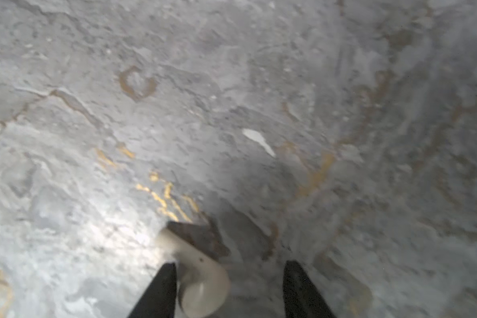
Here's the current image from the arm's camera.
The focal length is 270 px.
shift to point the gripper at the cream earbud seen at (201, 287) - 0.5 inches to the left and 0.2 inches down.
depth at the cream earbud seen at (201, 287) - 3.9 inches.
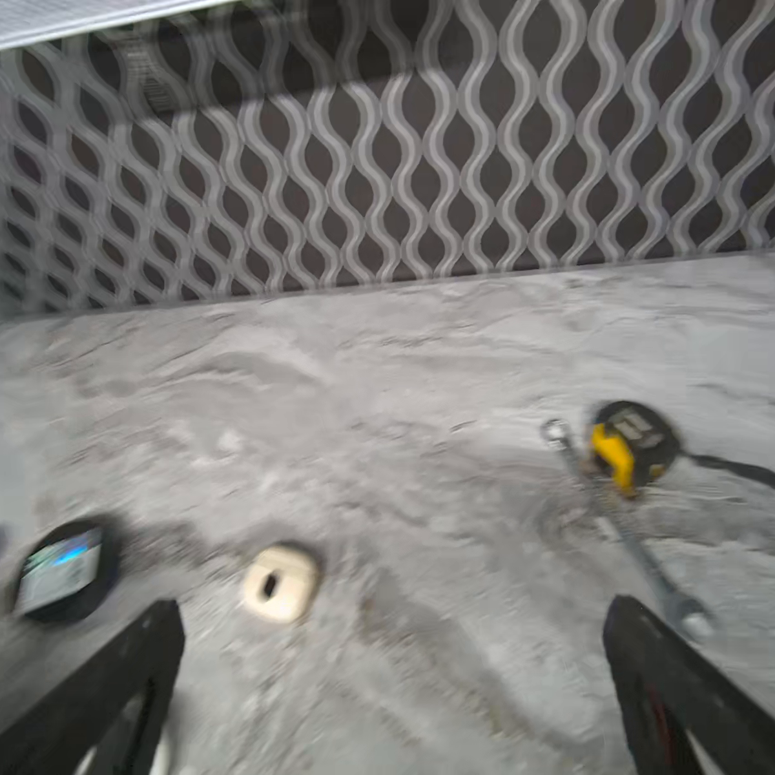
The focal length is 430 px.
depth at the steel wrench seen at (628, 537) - 13.0 inches.
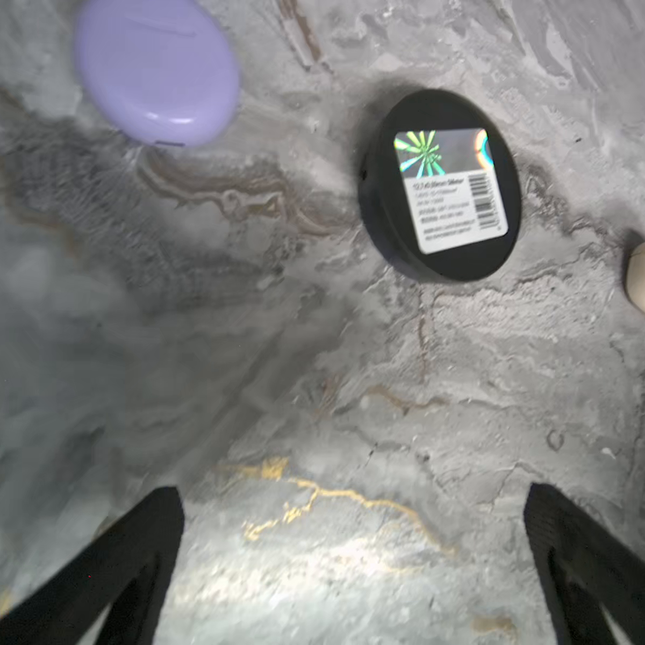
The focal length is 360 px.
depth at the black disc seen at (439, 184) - 6.3 inches.
